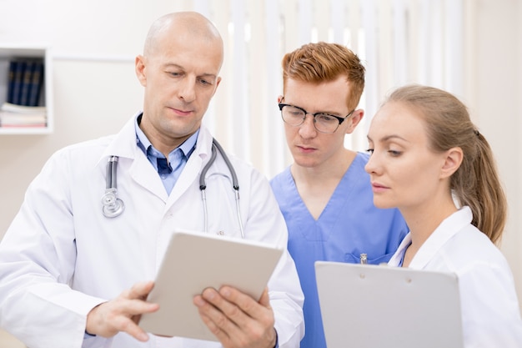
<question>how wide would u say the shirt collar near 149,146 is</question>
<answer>approx. 0.12 m</answer>
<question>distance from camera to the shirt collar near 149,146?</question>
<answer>approx. 1.84 m</answer>
